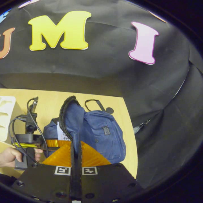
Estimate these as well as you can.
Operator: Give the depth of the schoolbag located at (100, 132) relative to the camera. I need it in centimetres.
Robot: The depth is 39.4cm.
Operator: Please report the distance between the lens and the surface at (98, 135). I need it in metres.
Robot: About 0.384m.
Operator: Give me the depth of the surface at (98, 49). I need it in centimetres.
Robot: Approximately 39.0cm.
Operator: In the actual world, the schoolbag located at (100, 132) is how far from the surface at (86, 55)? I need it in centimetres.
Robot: My estimate is 43.6cm.
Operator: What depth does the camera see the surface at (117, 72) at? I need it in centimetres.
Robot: Roughly 48.9cm from the viewpoint.
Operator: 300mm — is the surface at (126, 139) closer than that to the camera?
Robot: No
